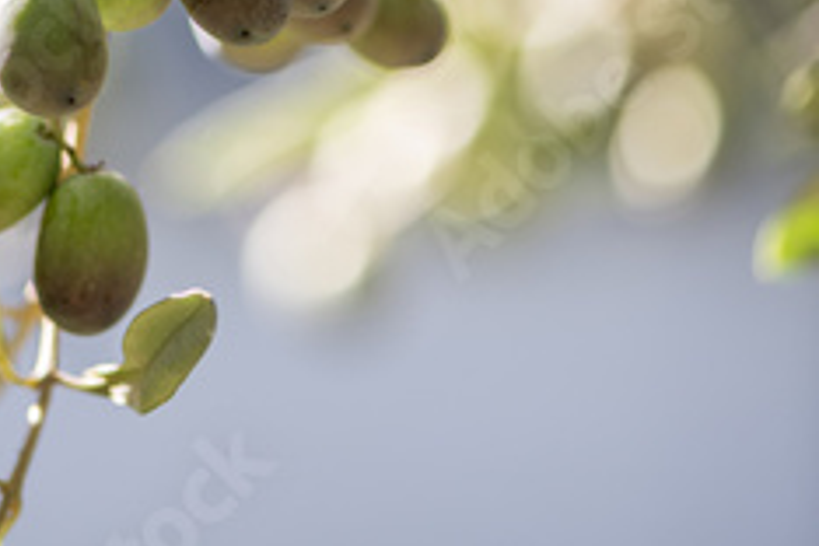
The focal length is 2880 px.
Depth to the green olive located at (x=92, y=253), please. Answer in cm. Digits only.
35.7

